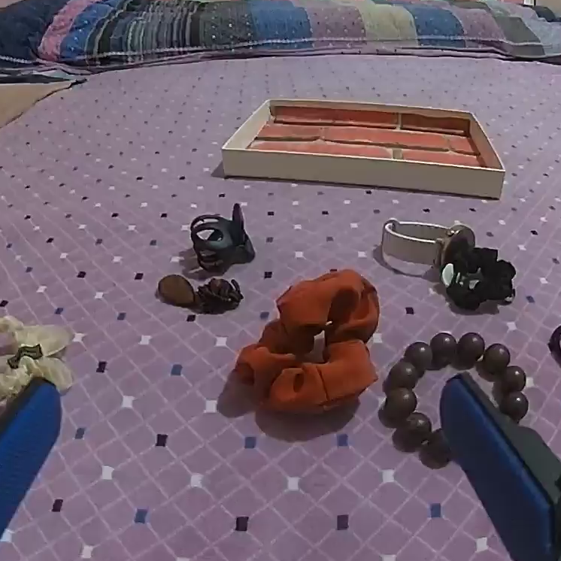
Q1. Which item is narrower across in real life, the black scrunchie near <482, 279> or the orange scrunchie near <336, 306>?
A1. the black scrunchie

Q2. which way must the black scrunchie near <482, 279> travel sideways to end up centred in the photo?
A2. left

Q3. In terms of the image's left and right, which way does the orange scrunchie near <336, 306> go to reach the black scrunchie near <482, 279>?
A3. right

